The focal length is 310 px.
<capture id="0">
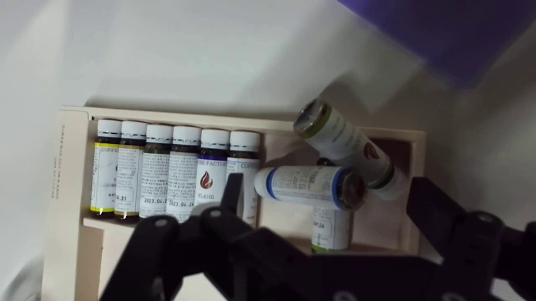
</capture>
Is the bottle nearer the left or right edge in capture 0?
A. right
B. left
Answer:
B.
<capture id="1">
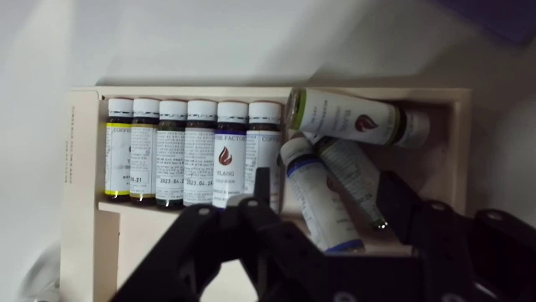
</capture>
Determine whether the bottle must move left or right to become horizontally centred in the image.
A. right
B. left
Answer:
A.
